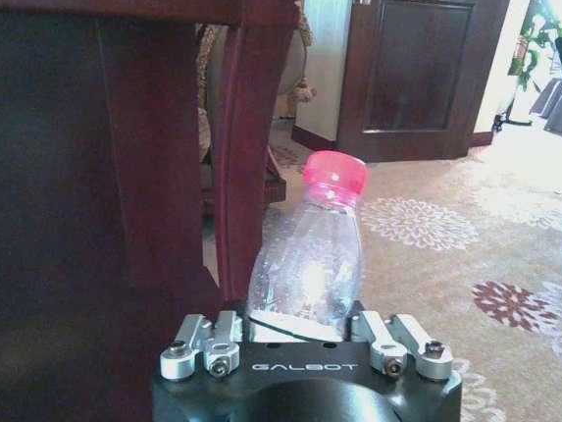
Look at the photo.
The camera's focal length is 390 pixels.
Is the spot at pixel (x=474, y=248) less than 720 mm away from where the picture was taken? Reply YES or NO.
NO.
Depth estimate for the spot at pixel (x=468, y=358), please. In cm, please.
80.9 cm, roughly.
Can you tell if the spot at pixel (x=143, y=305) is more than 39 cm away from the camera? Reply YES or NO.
YES.
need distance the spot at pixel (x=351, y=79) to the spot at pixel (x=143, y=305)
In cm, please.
About 143.5 cm apart.
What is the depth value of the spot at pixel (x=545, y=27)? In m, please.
2.685 m, roughly.
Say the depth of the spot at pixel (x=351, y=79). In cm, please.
I'd say 181.3 cm.
